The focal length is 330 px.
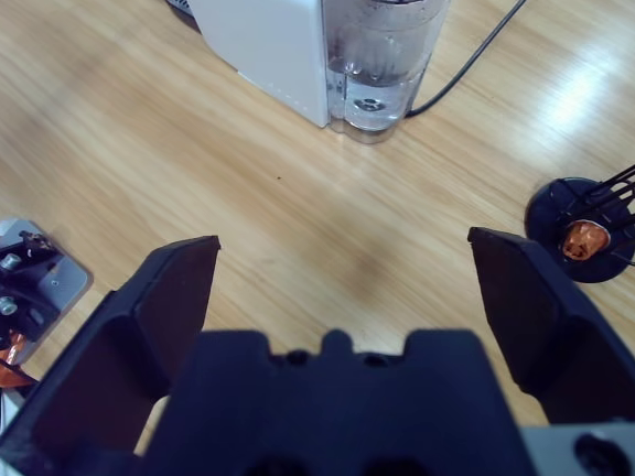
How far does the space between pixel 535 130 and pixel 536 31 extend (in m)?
0.138

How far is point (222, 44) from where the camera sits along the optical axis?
36.8 centimetres

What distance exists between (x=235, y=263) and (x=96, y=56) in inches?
12.46

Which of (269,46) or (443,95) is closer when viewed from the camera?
(269,46)

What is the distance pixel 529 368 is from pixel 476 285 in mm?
258

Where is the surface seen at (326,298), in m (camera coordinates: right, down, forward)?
(0.009, 0.059, 0.320)

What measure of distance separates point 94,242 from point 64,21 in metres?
0.309

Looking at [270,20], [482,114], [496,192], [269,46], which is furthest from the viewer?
[482,114]

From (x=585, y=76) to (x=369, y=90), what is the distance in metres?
0.288

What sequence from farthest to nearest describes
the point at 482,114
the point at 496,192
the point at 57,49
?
the point at 57,49 > the point at 482,114 > the point at 496,192

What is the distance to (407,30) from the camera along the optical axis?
0.225 m

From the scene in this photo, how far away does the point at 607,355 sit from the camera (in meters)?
0.061

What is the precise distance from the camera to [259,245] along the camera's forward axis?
1.110 feet

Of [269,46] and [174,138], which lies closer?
[269,46]

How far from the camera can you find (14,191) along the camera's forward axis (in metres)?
0.371

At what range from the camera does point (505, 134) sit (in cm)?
35.6

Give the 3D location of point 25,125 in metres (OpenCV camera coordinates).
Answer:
(-0.336, -0.130, 0.393)

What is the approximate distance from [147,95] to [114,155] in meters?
0.081

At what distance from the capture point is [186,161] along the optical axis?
1.211ft

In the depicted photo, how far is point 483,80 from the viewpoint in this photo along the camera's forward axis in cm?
37.6

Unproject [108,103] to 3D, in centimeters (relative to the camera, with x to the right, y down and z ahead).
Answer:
(-24.0, -15.5, 39.5)

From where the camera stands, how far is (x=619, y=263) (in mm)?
302
